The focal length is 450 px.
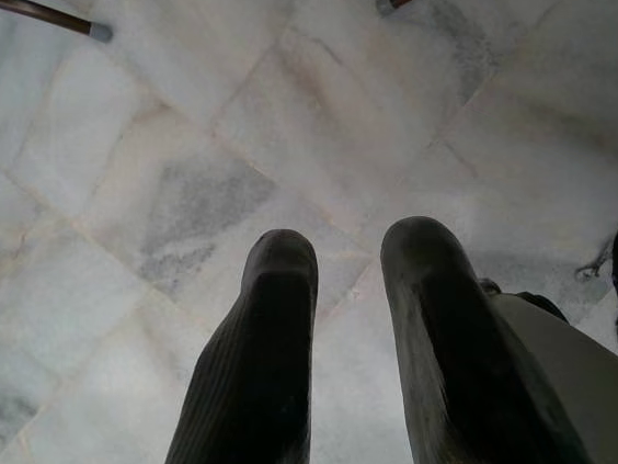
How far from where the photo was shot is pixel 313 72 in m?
0.65

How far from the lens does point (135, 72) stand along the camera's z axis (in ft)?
2.27

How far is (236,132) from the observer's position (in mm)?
669

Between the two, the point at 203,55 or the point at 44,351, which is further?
the point at 44,351

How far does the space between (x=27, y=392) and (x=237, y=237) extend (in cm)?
46.6

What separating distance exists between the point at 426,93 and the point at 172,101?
0.38 metres

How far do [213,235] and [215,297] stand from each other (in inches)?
3.84

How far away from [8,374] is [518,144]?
903mm

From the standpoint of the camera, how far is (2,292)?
763 millimetres

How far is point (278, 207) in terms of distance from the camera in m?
0.67

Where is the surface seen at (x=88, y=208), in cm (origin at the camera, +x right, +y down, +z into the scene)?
(-35.5, -3.6, 72.2)

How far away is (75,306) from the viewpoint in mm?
740

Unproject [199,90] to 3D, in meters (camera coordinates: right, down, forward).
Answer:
(-0.164, -0.213, 0.674)

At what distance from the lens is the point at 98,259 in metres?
0.73

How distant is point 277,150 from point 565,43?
42.5 cm

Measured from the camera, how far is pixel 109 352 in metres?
0.73

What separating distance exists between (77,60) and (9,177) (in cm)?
22.5

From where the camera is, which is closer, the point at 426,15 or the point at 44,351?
the point at 426,15

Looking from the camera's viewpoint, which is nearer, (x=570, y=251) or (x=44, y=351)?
(x=570, y=251)

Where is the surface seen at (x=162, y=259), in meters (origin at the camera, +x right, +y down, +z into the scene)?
(-0.230, 0.044, 0.705)

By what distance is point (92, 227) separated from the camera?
72.3 cm
